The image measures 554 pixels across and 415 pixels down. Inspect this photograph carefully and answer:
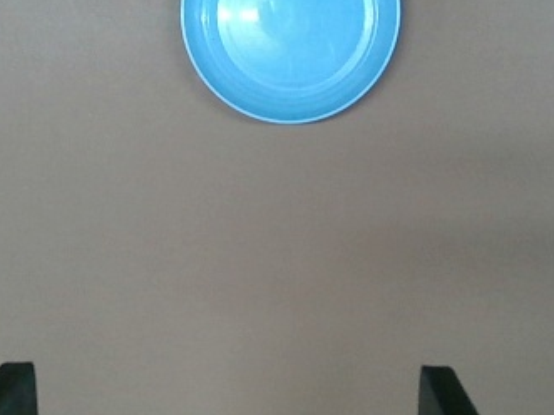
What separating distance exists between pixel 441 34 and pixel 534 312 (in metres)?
0.29

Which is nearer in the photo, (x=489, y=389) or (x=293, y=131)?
(x=293, y=131)

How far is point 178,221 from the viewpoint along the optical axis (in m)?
0.64

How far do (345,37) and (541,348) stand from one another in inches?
14.40

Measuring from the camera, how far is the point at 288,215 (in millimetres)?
639

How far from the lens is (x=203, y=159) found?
0.63m

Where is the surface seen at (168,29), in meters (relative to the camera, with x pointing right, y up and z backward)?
(-0.103, 0.169, -0.603)

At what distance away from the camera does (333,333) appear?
2.180 feet

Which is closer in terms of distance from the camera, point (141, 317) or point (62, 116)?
point (62, 116)

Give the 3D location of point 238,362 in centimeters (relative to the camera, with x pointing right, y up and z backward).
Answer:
(-4.0, -15.7, -67.4)

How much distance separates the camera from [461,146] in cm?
61.9

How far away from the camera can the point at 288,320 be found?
663 mm

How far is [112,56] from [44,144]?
112 mm

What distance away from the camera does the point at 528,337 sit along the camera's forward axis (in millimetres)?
659

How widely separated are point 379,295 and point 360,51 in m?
0.24

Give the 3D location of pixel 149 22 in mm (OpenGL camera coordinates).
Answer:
(-121, 176, -602)

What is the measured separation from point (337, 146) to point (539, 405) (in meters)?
0.34

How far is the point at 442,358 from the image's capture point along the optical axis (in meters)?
0.67

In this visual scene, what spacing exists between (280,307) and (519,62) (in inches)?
12.98

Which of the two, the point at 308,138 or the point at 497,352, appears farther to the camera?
the point at 497,352

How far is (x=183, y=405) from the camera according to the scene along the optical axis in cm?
68.7
